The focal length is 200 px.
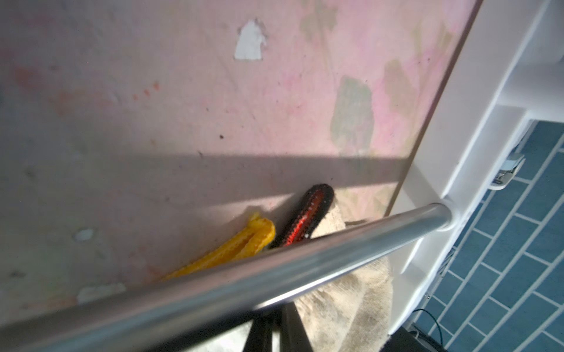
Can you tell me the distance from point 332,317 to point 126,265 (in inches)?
4.58

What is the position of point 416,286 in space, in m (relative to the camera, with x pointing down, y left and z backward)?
(0.071, -0.109, -0.153)

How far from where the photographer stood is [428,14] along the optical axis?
0.095 metres

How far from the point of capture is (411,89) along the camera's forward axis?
0.112 meters

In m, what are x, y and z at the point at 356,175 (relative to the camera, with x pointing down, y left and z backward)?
(-0.007, -0.049, -0.119)

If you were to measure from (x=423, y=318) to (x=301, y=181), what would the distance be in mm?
741

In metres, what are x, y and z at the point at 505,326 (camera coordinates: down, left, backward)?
(0.286, -0.515, -0.439)

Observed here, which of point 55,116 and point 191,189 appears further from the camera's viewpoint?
point 191,189

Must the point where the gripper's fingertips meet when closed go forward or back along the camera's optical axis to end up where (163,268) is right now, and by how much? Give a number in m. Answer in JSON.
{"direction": "back", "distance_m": 0.021}

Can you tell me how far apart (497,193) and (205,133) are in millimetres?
599

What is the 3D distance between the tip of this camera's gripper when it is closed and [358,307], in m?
0.075

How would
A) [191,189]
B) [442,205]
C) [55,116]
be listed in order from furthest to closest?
[442,205], [191,189], [55,116]

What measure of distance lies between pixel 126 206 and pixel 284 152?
0.058 meters

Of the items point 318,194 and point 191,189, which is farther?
point 318,194

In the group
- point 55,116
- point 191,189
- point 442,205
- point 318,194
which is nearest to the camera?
point 55,116

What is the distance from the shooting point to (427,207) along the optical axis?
0.123 m

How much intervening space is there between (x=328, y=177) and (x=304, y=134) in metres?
0.030

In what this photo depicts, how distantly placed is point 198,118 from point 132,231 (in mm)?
40

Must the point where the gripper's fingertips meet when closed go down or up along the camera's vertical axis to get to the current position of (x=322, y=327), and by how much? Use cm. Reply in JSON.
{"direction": "down", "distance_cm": 3.0}

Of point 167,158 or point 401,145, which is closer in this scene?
point 167,158

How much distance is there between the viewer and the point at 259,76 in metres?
0.066

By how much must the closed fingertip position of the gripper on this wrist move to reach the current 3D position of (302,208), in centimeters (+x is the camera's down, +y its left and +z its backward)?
(-4.1, -1.3, 0.0)

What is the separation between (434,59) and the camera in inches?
4.37

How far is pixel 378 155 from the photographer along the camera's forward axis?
0.122 m

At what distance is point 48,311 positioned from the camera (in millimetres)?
60

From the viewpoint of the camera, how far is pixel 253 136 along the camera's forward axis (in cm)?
7.3

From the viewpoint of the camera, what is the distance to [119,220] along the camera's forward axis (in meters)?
0.061
